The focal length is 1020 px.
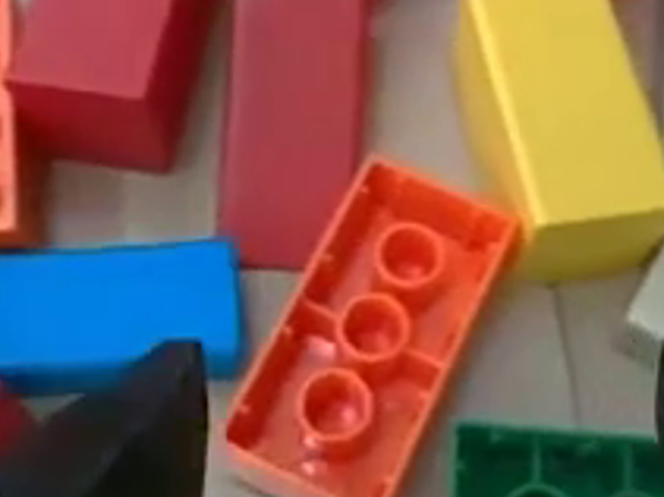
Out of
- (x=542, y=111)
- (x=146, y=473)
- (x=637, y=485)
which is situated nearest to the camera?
(x=146, y=473)

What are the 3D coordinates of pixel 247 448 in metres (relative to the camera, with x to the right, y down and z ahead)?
(-0.015, 0.035, 0.182)

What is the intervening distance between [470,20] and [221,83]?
2.29 inches

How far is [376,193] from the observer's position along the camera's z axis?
20.0cm

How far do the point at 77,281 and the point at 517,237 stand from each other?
3.30 inches

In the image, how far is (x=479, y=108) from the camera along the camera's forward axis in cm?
21.1

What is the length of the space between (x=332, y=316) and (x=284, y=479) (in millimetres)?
31

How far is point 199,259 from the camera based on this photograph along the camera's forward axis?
0.197 meters

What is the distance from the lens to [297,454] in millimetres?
182

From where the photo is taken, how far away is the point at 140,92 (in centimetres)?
19.5

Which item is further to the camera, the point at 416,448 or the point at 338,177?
the point at 338,177

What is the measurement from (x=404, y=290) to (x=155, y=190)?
6.3 cm

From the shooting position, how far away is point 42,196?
21.7cm

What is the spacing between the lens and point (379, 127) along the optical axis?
22.7cm

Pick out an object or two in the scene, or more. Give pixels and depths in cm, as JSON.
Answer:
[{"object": "upturned orange brick", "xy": [372, 341], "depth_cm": 19.2}, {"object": "yellow brick", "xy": [558, 114], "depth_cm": 19.6}]

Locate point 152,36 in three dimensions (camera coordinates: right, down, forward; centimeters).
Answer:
(-3.6, -4.2, 20.1)

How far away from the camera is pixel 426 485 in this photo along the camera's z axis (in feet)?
0.637
